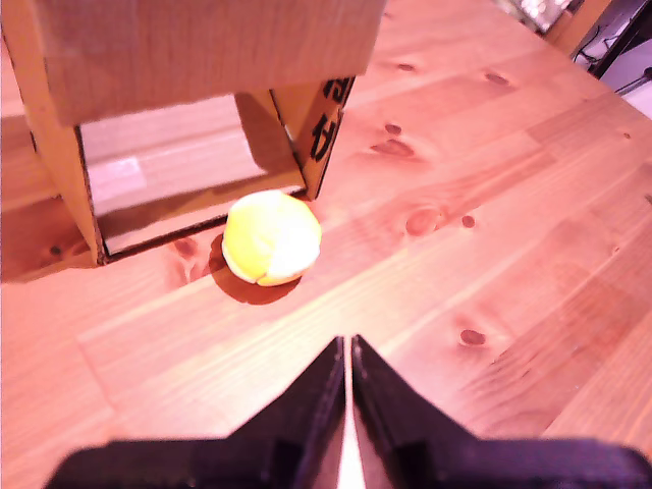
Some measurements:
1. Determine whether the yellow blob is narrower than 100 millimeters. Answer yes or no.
Yes.
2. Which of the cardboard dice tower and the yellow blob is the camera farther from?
yellow blob
